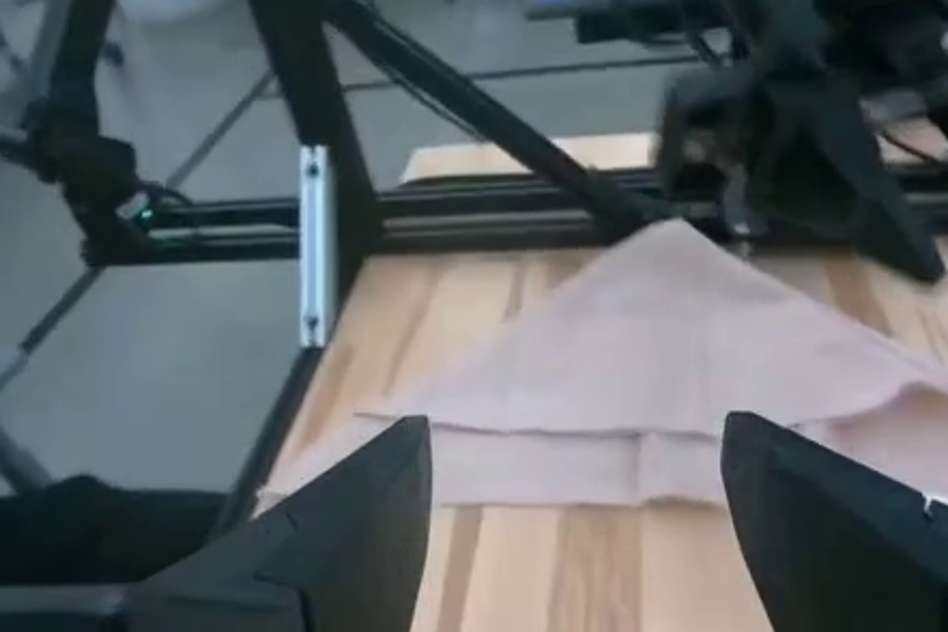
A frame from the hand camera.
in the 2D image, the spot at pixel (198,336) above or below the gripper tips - above
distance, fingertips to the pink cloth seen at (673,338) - 0.368 m
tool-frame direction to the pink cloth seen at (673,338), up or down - down
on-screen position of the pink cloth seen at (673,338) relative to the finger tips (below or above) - above
